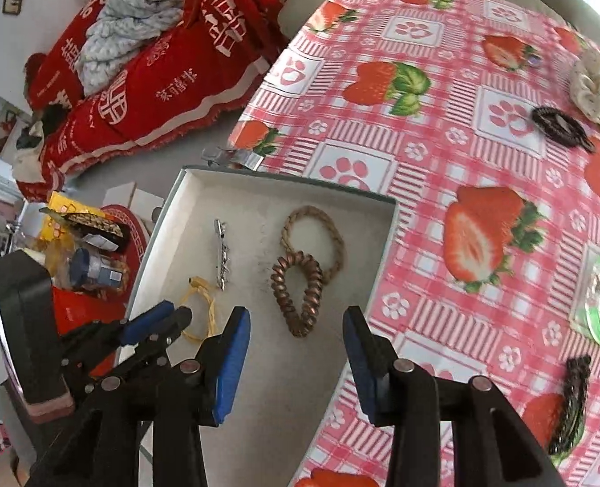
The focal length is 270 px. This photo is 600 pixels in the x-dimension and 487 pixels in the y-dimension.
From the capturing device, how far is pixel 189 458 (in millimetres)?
43

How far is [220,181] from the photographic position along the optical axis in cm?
25.0

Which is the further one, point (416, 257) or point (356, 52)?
point (356, 52)

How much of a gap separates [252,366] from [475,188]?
0.223 metres

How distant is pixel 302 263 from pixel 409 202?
94 mm

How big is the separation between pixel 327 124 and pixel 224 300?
7.41 inches

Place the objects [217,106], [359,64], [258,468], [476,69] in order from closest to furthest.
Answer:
[258,468] → [476,69] → [359,64] → [217,106]

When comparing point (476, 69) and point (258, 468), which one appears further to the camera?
point (476, 69)

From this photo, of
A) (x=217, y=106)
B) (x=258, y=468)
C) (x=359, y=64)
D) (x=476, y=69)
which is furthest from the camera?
(x=217, y=106)

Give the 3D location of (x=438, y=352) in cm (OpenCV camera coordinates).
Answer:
(9.4, 7.4, 15.8)

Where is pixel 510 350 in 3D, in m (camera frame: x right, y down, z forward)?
(0.146, 0.073, 0.137)

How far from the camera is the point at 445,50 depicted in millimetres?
220

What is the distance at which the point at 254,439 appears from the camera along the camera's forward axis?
0.593ft

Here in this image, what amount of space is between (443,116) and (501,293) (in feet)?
0.516

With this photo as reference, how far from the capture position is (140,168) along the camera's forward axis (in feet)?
4.207

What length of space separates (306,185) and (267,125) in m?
0.124

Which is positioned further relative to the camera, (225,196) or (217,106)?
(217,106)

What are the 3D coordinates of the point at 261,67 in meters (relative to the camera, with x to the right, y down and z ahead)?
(-0.124, -0.584, 0.767)

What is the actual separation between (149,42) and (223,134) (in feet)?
2.029

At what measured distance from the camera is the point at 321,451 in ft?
0.541

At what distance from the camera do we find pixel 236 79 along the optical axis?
2.685 feet

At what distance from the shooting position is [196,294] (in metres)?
0.239

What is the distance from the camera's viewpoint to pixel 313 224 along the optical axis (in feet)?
0.700
